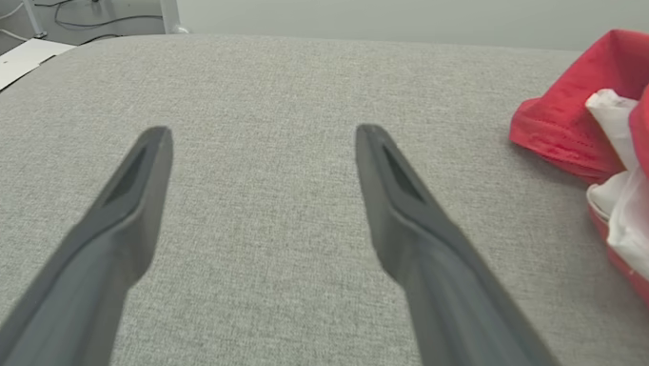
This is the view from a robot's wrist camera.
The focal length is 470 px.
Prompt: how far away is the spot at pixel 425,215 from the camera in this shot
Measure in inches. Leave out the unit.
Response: 3.3

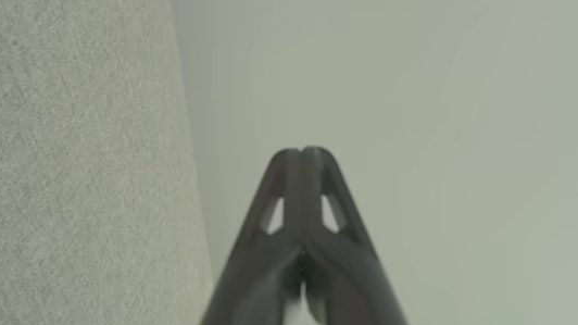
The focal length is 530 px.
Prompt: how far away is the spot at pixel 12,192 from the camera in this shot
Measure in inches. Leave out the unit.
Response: 8.6

